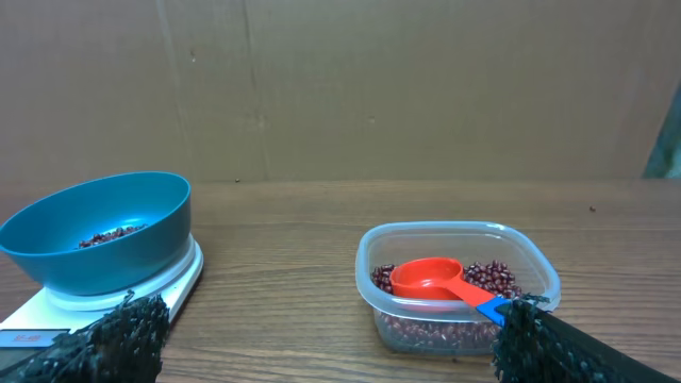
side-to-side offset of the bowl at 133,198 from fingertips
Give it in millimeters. It comes to 256 mm left.
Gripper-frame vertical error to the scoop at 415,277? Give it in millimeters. It's 142 mm down in the gripper's frame.
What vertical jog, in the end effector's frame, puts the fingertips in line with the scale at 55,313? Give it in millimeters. Move the gripper 173 mm down.
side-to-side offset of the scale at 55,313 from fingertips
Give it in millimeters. It comes to 271 mm left.
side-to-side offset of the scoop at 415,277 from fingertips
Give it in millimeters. It comes to 73 mm right.
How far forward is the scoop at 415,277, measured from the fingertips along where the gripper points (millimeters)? Looks like 195 mm.
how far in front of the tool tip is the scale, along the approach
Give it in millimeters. 176 mm ahead.
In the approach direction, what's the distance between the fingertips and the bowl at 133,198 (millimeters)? About 310 mm.
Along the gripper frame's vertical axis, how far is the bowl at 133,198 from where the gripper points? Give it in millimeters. Move the gripper 115 mm down.
